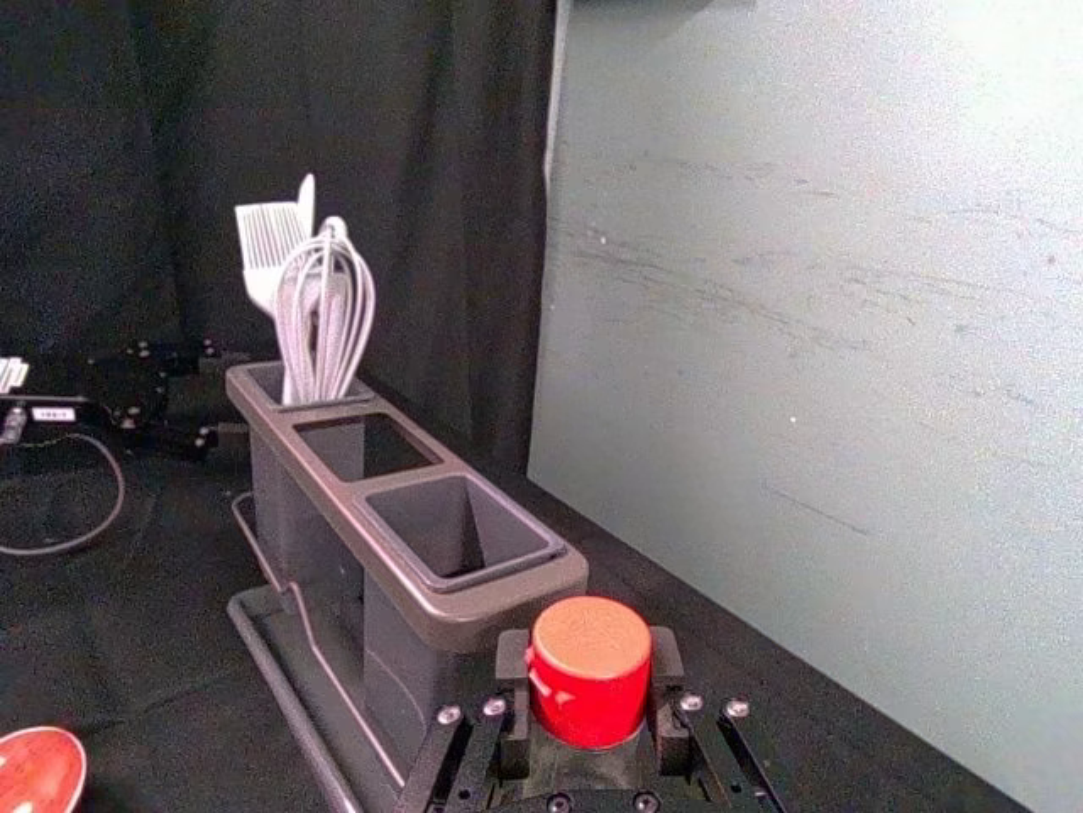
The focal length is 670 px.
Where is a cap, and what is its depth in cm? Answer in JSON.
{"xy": [591, 669], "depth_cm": 13.3}
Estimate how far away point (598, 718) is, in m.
0.136
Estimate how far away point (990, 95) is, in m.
0.543
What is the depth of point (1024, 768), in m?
0.607
